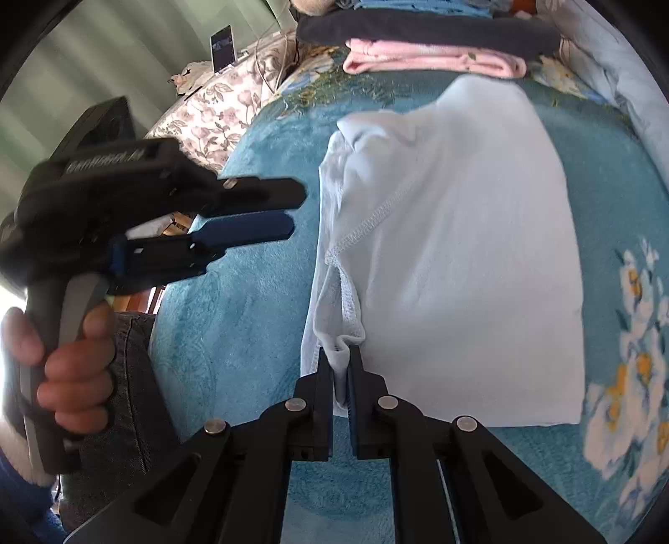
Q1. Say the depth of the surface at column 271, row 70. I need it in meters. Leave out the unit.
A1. 0.392

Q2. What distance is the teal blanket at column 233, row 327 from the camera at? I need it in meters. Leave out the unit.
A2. 0.202

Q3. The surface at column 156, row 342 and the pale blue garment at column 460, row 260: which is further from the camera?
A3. surface at column 156, row 342

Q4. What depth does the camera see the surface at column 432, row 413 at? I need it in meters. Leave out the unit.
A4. 0.118

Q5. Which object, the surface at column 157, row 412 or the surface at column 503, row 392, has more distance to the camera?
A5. surface at column 157, row 412

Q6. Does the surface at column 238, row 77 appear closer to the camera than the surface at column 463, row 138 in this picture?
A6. No.

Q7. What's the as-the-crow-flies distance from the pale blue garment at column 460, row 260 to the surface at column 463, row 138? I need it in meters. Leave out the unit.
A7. 0.108

